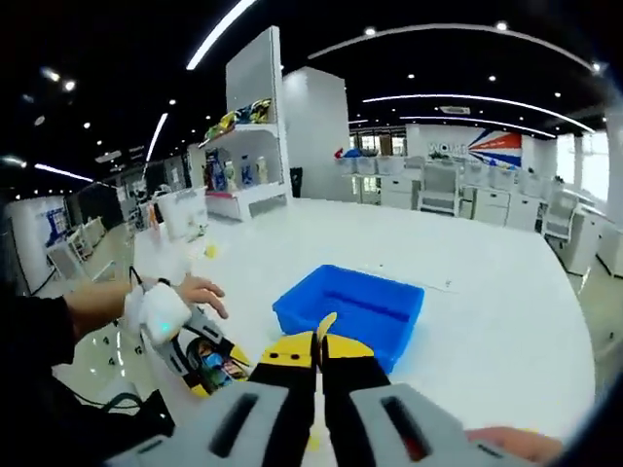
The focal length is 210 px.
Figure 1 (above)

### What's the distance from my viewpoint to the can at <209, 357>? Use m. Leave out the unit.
0.232

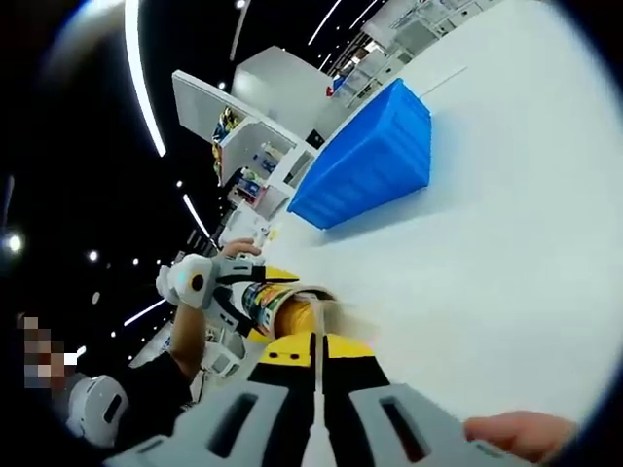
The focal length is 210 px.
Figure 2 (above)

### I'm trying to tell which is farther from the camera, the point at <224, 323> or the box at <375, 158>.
point at <224, 323>

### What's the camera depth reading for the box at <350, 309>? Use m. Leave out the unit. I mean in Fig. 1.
0.410

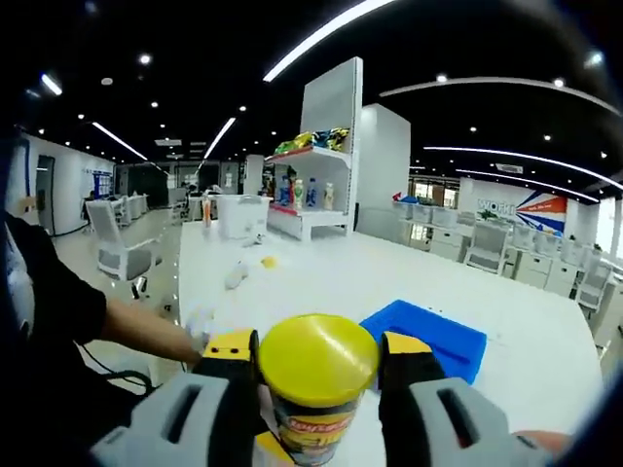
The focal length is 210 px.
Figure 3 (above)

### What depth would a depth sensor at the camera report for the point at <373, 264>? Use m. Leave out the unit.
0.868

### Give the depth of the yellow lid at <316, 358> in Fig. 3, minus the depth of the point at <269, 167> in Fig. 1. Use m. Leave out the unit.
-1.189

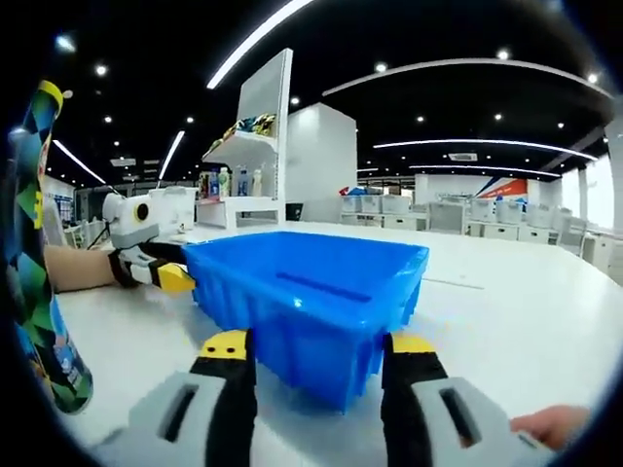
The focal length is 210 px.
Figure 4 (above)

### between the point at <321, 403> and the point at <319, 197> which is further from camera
point at <319, 197>

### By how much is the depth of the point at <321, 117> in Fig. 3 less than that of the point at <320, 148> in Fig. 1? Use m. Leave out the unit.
1.468

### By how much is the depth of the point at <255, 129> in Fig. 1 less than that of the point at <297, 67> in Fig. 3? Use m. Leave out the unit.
1.226

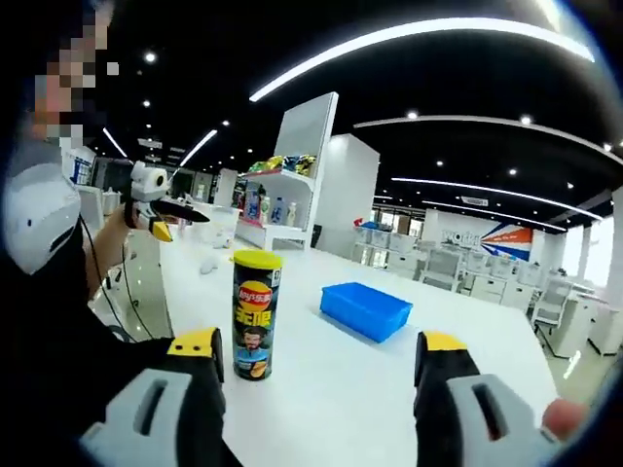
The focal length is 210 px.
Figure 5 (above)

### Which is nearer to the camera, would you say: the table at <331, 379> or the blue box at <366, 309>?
table

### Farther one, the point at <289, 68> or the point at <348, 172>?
point at <348, 172>

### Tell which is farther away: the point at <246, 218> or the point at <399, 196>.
point at <399, 196>

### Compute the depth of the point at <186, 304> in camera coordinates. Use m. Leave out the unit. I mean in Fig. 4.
0.208

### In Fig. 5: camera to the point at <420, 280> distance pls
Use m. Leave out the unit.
2.315

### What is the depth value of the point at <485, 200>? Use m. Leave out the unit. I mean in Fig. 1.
1.673

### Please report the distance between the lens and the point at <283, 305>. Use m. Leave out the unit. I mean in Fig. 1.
0.349

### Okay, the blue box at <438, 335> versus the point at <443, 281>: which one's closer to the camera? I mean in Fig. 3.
blue box at <438, 335>

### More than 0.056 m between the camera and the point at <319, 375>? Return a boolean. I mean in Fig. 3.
True

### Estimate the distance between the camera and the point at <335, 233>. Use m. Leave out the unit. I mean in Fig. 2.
0.316

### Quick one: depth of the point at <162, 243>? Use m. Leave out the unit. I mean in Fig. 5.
0.869

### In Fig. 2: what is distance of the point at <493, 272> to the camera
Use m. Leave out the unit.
0.084

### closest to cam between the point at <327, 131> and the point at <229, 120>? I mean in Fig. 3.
point at <327, 131>

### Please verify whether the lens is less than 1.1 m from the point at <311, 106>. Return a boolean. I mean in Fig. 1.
False

